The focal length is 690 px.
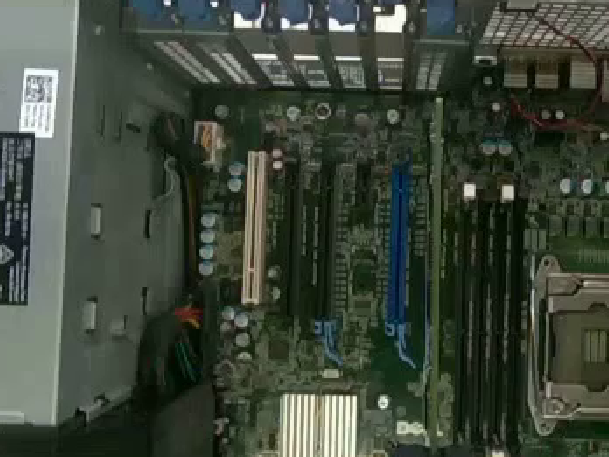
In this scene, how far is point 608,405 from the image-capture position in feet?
1.244

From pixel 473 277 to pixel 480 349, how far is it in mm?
41

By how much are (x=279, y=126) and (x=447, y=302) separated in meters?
0.143

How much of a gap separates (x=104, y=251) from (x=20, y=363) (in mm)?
57

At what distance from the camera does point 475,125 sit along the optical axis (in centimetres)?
39.8

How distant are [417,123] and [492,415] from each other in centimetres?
17.6

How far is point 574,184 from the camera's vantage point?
389mm

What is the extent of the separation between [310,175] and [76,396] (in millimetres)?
183

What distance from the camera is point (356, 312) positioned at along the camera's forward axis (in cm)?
40.2

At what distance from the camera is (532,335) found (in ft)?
1.267

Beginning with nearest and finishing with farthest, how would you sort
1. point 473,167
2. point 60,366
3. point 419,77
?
point 60,366 < point 419,77 < point 473,167

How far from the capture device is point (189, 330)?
0.405m

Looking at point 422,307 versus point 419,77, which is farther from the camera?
point 422,307

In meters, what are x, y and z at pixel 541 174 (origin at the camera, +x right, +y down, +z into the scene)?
(0.140, -0.032, 0.392)

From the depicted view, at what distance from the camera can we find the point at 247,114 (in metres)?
0.415

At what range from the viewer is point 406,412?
0.396m

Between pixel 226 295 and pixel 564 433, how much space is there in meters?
0.211

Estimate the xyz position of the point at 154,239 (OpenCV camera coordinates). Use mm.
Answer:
(-75, 5, 365)

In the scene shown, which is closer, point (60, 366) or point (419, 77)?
point (60, 366)

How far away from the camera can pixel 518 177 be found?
15.46 inches

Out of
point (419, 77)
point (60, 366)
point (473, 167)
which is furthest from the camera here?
point (473, 167)

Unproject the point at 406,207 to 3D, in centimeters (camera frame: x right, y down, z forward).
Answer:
(6.0, -1.2, 40.0)

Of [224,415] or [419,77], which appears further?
[224,415]
